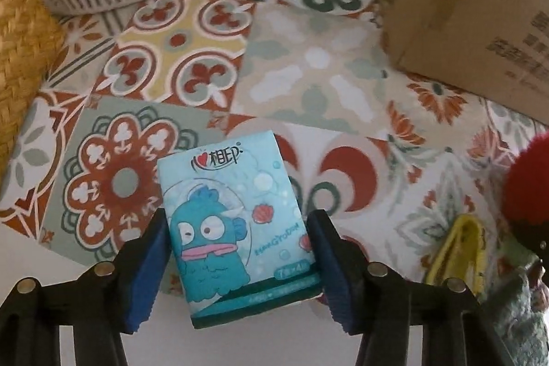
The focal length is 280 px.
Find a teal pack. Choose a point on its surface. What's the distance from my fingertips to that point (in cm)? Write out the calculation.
Where the fingertips would meet: at (239, 217), depth ~ 13.1 cm
Teal pack: at (244, 259), depth ~ 9.5 cm
Forward = object depth - fingertip depth = 9.5 - 13.1 = -3.6 cm
Right of the fingertips ~ 0.2 cm
Down from the fingertips ~ 0.6 cm
Distance = sqrt(forward**2 + right**2 + down**2) = sqrt((-3.6)**2 + 0.2**2 + 0.6**2) = 3.7 cm
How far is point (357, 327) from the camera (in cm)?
6.1
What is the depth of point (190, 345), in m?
0.11
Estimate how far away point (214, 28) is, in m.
0.18
